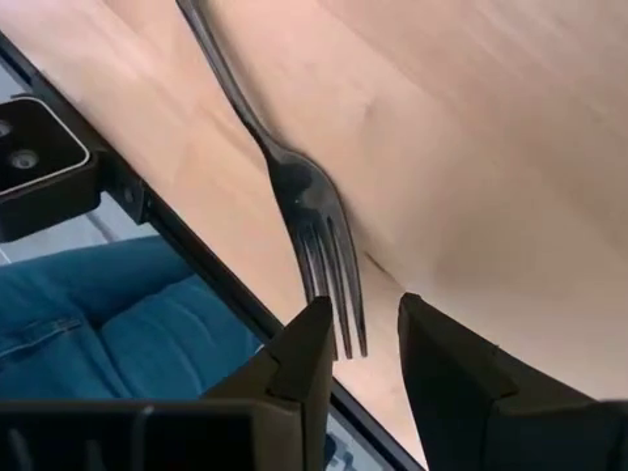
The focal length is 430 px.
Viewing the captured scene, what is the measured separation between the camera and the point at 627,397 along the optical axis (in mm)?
90

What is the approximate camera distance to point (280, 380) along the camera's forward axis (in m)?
0.063

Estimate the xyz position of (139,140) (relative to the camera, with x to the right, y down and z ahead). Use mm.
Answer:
(-67, -36, 164)

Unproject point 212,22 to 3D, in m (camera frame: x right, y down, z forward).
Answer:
(-0.028, -0.058, 0.117)

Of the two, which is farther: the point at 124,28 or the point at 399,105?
the point at 124,28

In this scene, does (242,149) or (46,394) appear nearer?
(242,149)

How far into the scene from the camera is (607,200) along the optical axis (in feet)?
0.250

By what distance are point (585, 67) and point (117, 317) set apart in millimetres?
611

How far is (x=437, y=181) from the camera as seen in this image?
0.315 ft

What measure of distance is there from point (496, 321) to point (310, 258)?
56 millimetres

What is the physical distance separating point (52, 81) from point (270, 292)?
134mm

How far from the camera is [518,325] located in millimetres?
99

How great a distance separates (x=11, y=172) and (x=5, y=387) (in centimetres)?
40.3

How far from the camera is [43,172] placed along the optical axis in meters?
0.159

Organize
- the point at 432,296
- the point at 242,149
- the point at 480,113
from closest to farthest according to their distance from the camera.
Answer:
the point at 480,113 → the point at 432,296 → the point at 242,149

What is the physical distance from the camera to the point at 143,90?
0.149 metres

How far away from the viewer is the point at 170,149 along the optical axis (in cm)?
15.4
